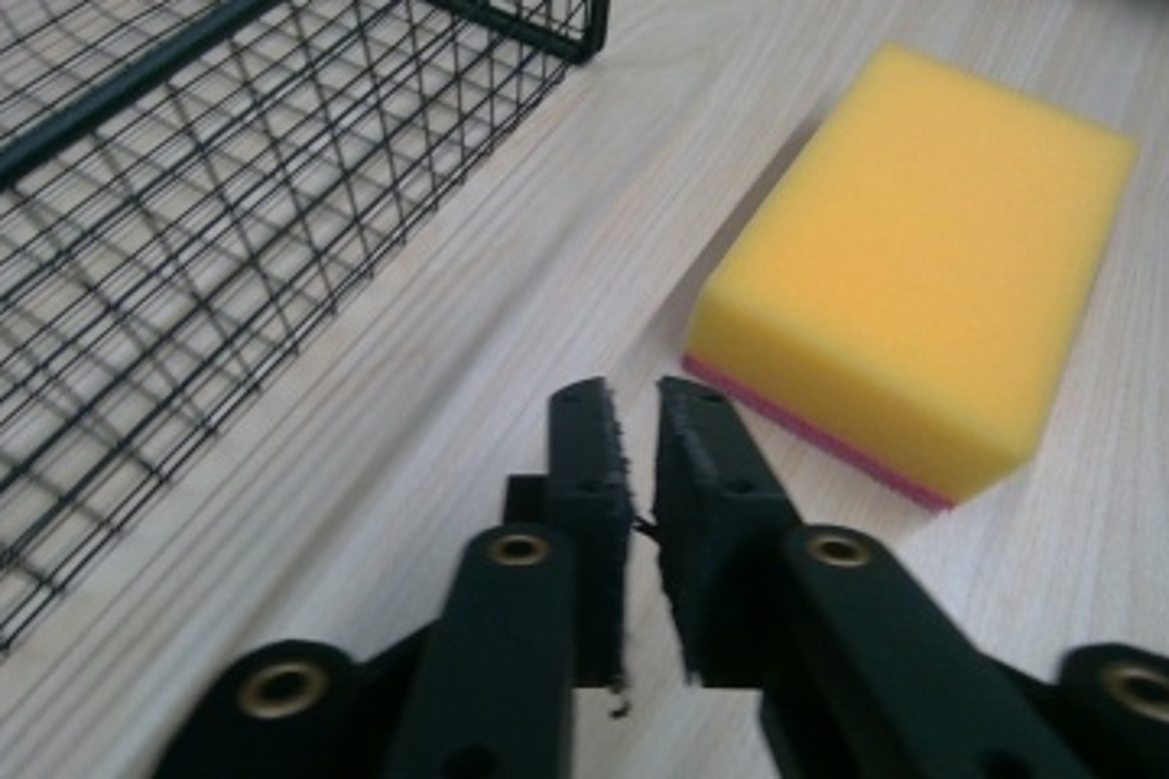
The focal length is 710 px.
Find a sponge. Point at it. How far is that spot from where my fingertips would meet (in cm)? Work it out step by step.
Where the fingertips would meet: at (631, 436), depth ≈ 11.4 cm
Sponge: at (910, 267), depth ≈ 15.0 cm
Ahead = object depth - fingertip depth = 15.0 - 11.4 = 3.6 cm
Right of the fingertips ≈ 6.3 cm
Down from the fingertips ≈ -3.4 cm
Total distance = √(ahead² + right² + down²) = √(3.6² + 6.3² + (-3.4)²) = 8.0 cm
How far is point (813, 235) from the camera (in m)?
0.15
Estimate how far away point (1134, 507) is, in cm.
15.8
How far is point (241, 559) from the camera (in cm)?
14.4
